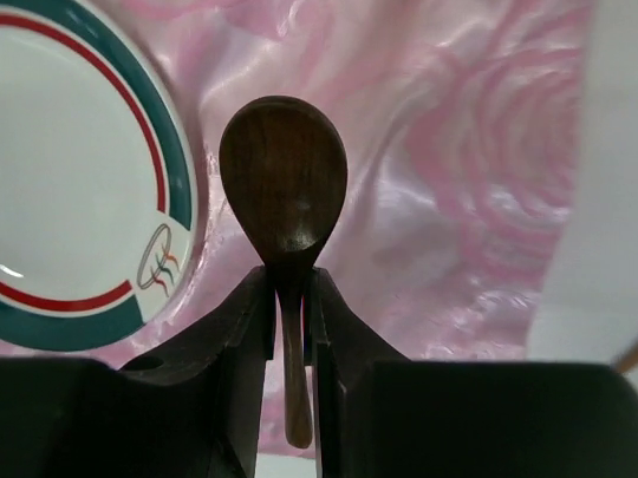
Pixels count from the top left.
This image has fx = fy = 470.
depth reading for the surface at (418, 196) (cm): 20.2
nearer item, the surface at (534, 261) vs the surface at (17, 295): surface at (534, 261)
the surface at (597, 213) distance from lens (cm): 22.1
distance from camera to the surface at (588, 38) (cm): 19.1
